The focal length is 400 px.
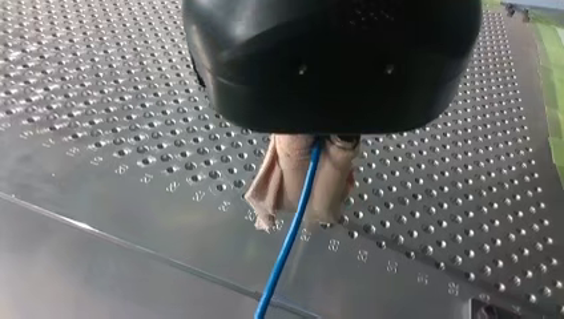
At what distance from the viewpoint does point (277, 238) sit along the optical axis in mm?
257

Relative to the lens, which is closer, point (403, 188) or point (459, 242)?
point (459, 242)

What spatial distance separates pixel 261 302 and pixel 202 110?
203 millimetres

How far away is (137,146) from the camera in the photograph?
309 mm

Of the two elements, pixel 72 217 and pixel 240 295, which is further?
pixel 72 217

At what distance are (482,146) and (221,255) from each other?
0.918 ft

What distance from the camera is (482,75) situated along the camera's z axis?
0.504 meters

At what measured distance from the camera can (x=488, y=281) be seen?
0.851ft

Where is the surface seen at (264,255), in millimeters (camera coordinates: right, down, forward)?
(-14, 51, 245)

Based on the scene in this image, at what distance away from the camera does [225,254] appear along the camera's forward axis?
24.1cm

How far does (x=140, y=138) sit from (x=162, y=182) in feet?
0.198

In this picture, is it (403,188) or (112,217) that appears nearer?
(112,217)

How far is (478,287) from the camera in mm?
253

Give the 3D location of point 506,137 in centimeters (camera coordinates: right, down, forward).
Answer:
(22.0, -3.5, 40.8)

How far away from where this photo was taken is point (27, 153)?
27.9 cm

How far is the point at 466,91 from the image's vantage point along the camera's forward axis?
46.8 cm

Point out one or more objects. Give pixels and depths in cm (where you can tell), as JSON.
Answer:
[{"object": "perforated table", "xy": [100, 100], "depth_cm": 34.5}, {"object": "thin blue cable", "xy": [286, 245]}]

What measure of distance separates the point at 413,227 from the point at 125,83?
0.282 m
